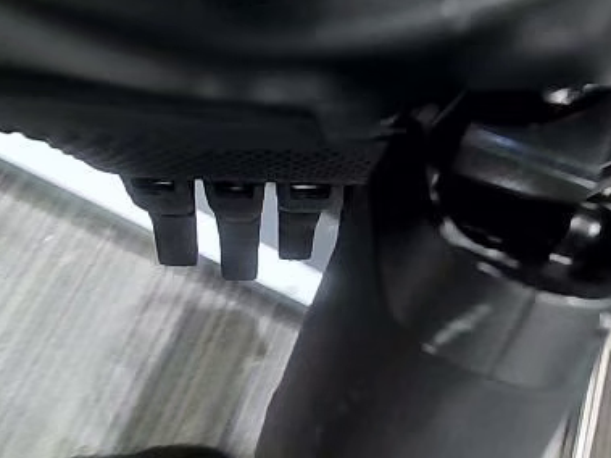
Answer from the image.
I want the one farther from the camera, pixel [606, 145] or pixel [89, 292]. Pixel [89, 292]
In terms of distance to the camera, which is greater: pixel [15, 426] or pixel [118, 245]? Pixel [118, 245]
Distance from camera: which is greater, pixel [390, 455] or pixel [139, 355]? Pixel [139, 355]
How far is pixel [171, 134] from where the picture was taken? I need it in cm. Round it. About 7 cm
